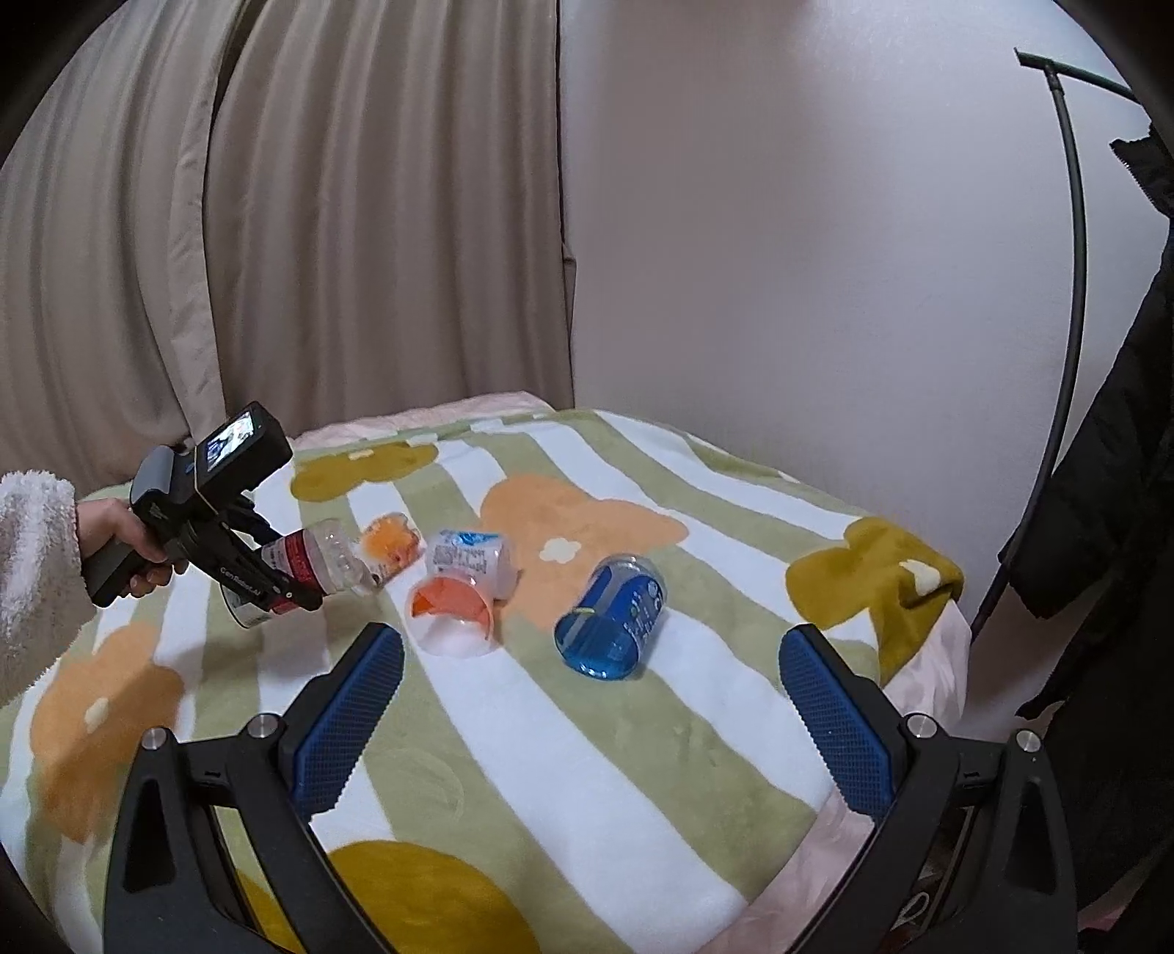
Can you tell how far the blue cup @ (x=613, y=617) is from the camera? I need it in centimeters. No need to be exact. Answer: 30 cm.
